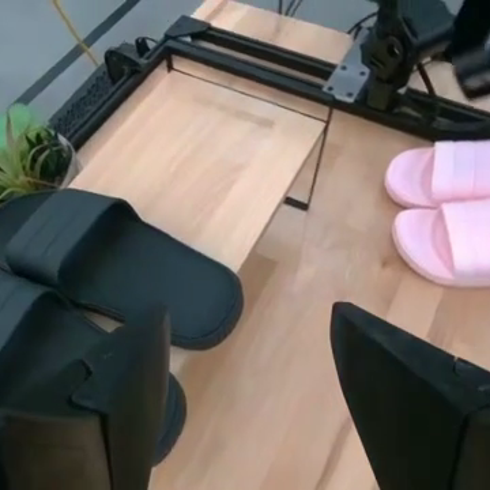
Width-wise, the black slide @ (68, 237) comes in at 8.9 centimetres.
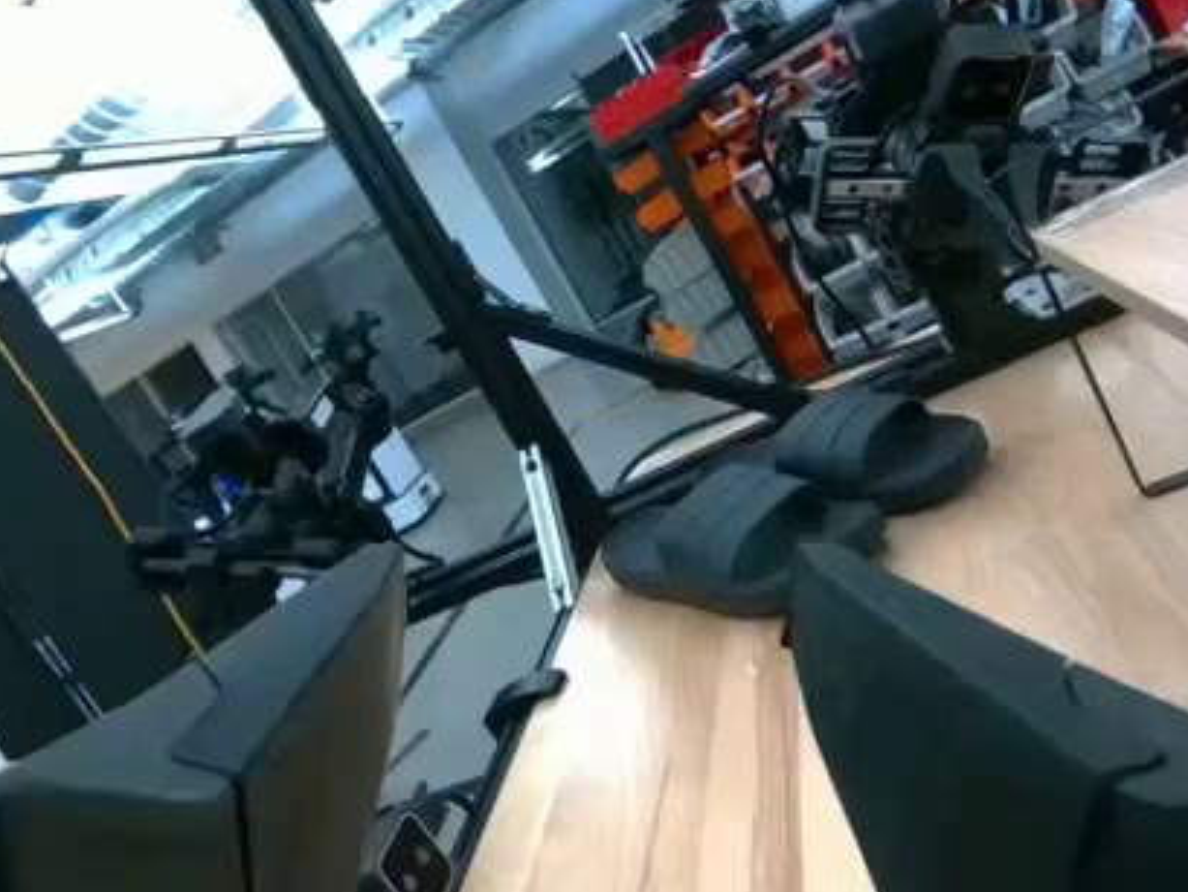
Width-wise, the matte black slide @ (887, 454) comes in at 7.3 centimetres.
